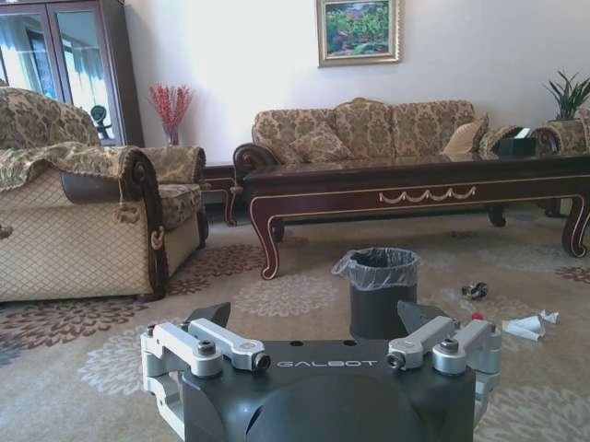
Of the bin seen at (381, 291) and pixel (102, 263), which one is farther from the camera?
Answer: pixel (102, 263)
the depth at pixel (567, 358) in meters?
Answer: about 1.01 m
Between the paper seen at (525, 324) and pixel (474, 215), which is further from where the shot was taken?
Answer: pixel (474, 215)
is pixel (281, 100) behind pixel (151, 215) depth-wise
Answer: yes
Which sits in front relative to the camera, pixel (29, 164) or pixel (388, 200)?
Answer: pixel (29, 164)
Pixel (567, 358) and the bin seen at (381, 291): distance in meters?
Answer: about 0.54 m
